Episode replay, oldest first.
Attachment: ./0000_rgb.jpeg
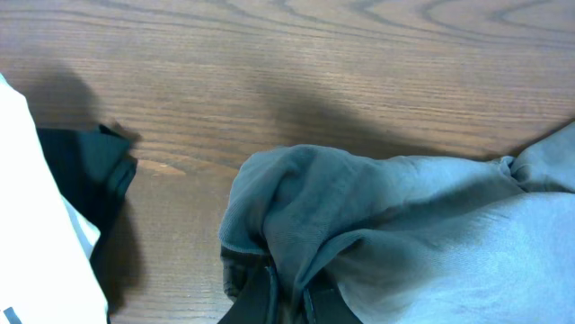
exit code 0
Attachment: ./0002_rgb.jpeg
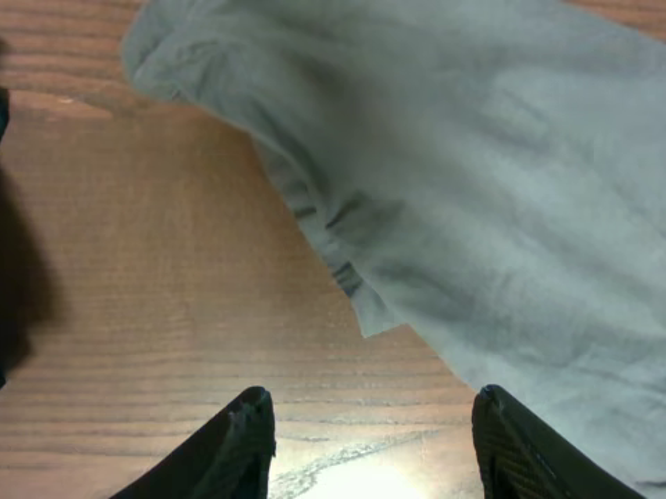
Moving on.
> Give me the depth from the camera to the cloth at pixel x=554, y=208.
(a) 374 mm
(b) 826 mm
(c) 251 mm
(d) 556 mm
c
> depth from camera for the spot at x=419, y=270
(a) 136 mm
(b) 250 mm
b
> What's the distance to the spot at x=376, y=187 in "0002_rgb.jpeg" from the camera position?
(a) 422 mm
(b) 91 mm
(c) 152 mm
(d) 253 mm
d
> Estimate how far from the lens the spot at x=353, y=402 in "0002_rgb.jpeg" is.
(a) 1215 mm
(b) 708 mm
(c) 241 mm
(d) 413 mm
c
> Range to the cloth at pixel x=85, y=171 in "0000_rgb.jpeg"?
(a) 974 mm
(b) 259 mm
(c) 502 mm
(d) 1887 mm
b
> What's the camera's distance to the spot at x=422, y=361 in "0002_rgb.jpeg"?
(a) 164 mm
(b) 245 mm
b
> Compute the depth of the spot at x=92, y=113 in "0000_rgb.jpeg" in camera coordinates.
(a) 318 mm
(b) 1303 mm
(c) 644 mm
a
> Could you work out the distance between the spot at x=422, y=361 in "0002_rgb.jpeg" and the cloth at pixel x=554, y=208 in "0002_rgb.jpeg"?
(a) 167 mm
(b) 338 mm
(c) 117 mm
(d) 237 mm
c
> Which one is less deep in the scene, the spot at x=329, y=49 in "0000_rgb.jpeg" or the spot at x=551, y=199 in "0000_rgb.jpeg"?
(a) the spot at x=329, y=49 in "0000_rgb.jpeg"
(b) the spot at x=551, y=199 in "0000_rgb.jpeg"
b
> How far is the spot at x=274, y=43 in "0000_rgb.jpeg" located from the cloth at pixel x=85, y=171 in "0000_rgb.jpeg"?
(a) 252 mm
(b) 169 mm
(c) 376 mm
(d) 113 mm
a
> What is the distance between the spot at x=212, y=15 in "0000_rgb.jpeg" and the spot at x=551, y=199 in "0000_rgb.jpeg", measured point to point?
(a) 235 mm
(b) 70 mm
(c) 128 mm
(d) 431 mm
d
